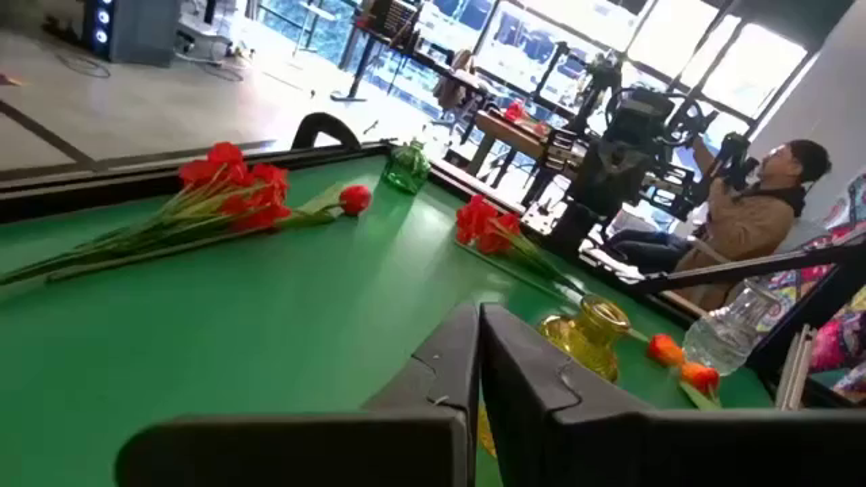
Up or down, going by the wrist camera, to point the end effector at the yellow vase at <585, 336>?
Down.

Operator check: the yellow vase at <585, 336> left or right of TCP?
Right.

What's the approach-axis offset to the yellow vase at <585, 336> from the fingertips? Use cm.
Approx. 10.9 cm.

